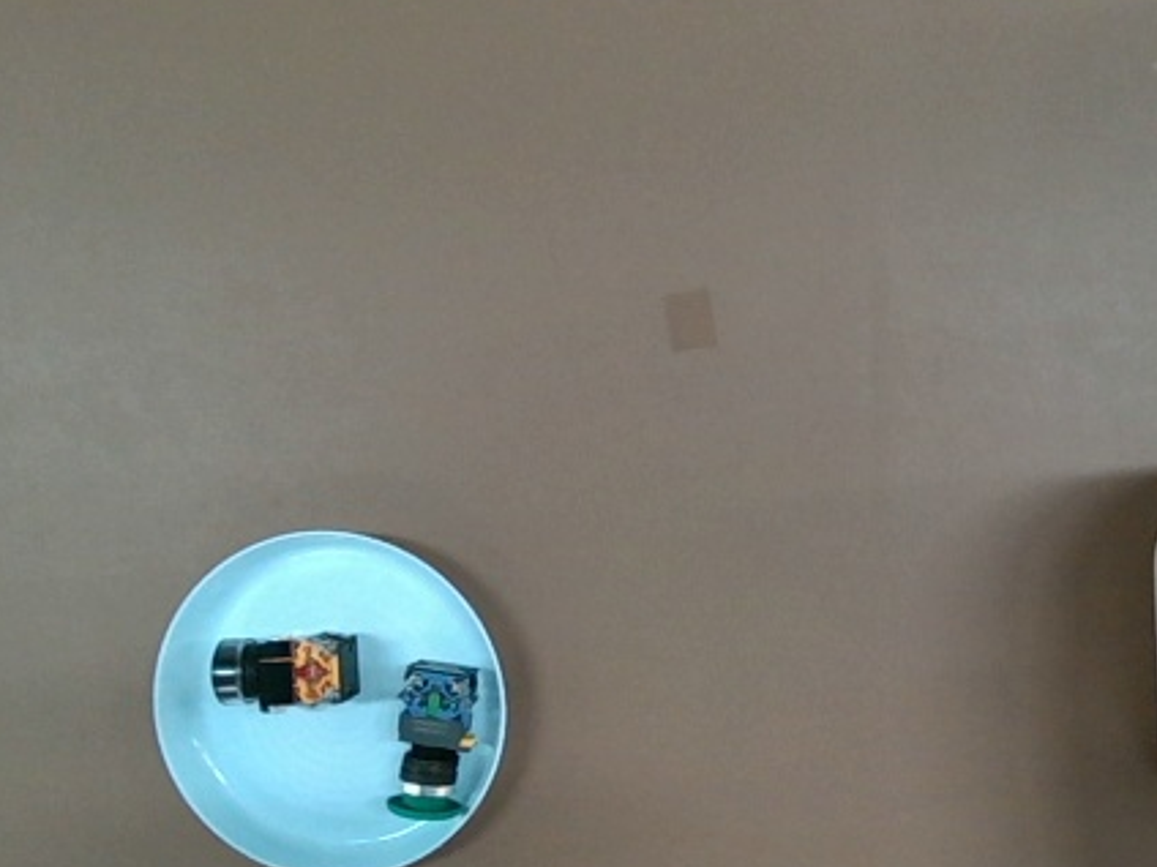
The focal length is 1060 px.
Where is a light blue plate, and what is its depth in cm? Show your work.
Pixel: (290, 786)
Edge pixels: (154, 706), (503, 706)
Size in pixels = 503 − 154 = 349 px
Real size ≈ 18.5 cm
Distance from the camera = focal length × real size / size in pixels = 1060 × 18.5 / 349 = 56.2 cm
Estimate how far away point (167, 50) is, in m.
0.54
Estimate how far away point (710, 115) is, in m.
0.53
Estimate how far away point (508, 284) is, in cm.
54.3
